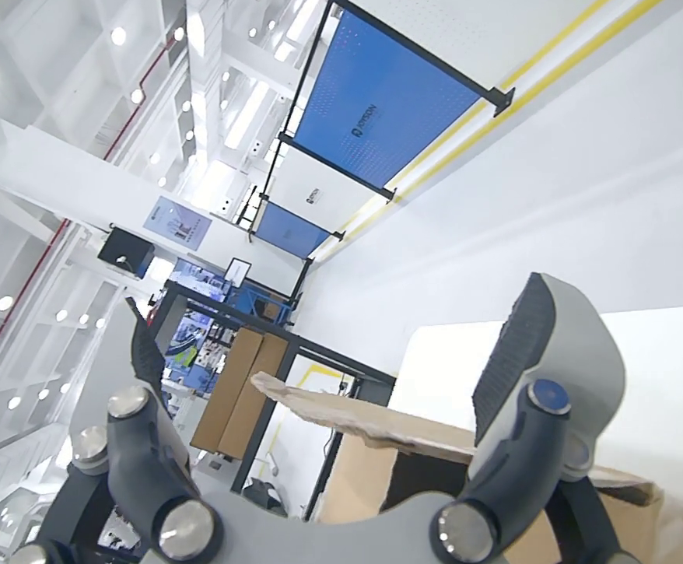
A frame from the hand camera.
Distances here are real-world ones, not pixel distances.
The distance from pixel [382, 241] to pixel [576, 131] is 4.6 ft.
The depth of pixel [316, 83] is 6.8 ft.
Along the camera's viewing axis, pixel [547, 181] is 4.3 ft out.
